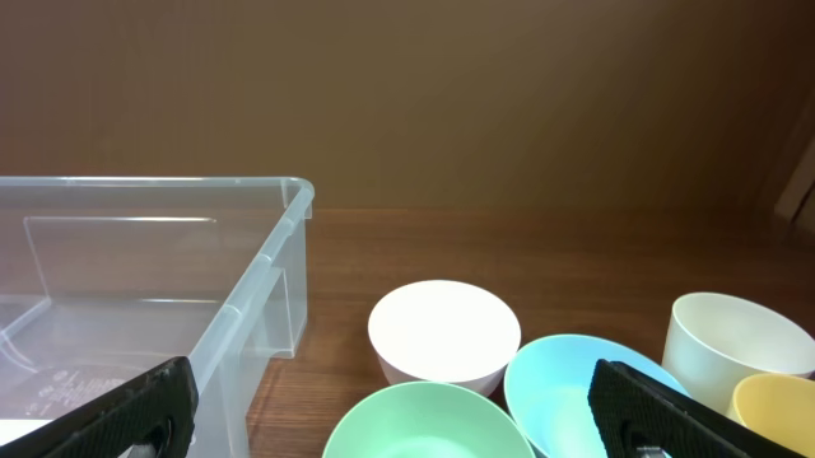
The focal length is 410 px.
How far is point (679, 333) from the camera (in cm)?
27.1
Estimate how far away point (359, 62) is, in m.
0.549
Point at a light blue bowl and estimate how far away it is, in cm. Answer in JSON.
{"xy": [548, 379], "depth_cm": 31.6}
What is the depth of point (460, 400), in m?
0.269
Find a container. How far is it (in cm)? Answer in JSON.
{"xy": [423, 419], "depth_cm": 27.9}
